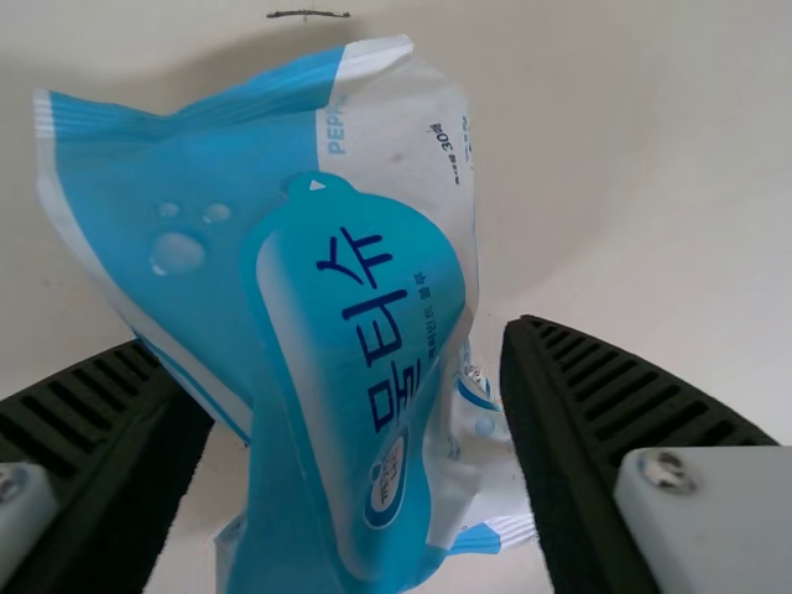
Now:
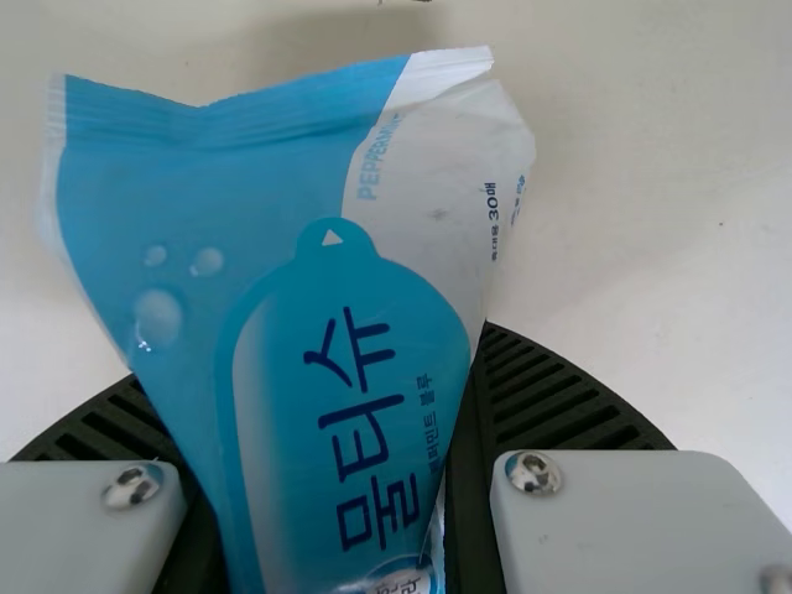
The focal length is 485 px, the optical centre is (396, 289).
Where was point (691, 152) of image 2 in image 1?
[563, 123]
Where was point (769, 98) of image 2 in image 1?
[607, 78]
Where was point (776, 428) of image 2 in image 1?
[671, 342]
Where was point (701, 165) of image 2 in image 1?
[572, 132]
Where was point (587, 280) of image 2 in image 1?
[505, 238]
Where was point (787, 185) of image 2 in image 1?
[635, 142]
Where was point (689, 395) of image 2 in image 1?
[604, 326]
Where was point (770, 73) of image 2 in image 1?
[604, 59]
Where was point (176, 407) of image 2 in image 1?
[195, 344]
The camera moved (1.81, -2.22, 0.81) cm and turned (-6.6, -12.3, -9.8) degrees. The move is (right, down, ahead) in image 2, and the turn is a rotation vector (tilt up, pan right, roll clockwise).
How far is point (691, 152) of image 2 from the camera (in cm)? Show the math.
In image 1: (563, 123)
Lens distortion: small
Without the rotation = (563, 123) rotated by (6.6, 12.3, 9.8) degrees = (739, 80)
Disparity in y = 80 - 152 = -72 px
Pixels from centre = 80 - 289 = -209 px
Depth = (focal length * move down - pixels from centre * move ahead) / disparity = (485 * (-2.22) - (-209) * 0.81) / (-72) = (-1076.7 - (-169.29)) / (-72) = -907.41 / (-72) = 12.6 cm
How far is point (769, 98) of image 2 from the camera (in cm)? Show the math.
In image 1: (607, 78)
Lens distortion: small
Without the rotation = (607, 78) rotated by (6.6, 12.3, 9.8) degrees = (812, 29)
Disparity in y = 29 - 98 = -69 px
Pixels from centre = 29 - 289 = -260 px
Depth = (focal length * move down - pixels from centre * move ahead) / disparity = (485 * (-2.22) - (-260) * 0.81) / (-69) = (-1076.7 - (-210.6)) / (-69) = -866.1 / (-69) = 12.6 cm
